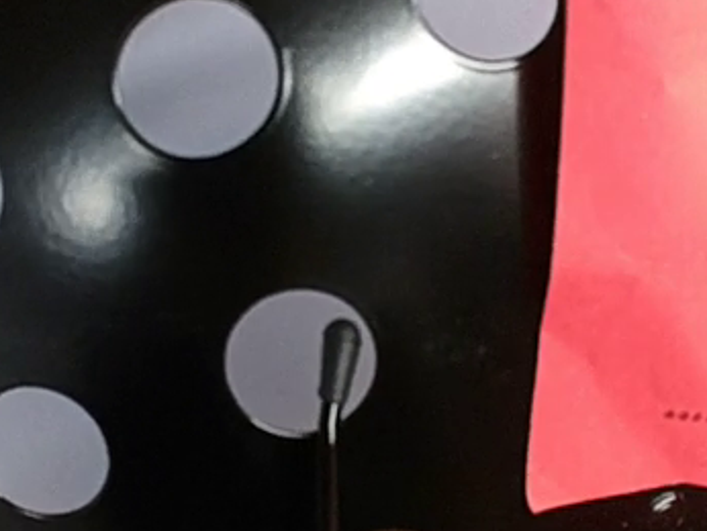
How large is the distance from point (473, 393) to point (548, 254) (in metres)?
0.02

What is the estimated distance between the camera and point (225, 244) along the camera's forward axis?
0.306 ft

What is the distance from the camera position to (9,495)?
98 mm

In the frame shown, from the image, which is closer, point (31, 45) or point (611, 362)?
point (31, 45)

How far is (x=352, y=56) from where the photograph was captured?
0.304 ft

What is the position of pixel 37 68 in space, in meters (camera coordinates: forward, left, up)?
(0.086, 0.043, 0.028)

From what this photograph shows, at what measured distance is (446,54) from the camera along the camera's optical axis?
9.4 centimetres

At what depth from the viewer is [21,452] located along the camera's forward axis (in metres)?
0.10

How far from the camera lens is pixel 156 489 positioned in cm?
9.9

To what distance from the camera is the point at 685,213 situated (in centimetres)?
9.8

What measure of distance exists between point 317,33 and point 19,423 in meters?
0.07

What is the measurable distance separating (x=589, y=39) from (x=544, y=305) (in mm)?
40

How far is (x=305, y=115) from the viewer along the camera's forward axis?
0.09 meters

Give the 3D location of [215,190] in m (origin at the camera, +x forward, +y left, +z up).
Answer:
(0.094, 0.019, 0.010)

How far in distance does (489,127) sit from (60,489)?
8.6 cm

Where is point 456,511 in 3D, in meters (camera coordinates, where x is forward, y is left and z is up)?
(0.109, -0.017, -0.041)

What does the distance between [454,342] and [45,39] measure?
0.240 ft

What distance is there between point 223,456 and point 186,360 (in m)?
0.02

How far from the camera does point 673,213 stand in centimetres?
9.8
